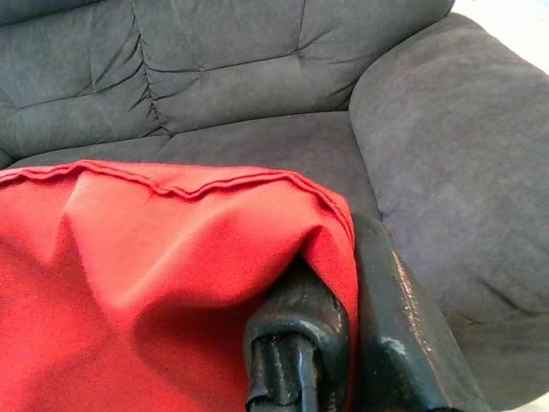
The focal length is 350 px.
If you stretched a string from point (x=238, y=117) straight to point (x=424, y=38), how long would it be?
About 412 millimeters.

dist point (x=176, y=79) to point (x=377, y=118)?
My estimate is 493 millimeters.

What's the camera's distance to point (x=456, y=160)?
Looks like 381 millimeters.

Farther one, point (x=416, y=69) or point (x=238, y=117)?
That's point (x=238, y=117).

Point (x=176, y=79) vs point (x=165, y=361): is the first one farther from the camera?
yes

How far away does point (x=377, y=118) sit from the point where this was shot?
It's about 567 millimeters away.

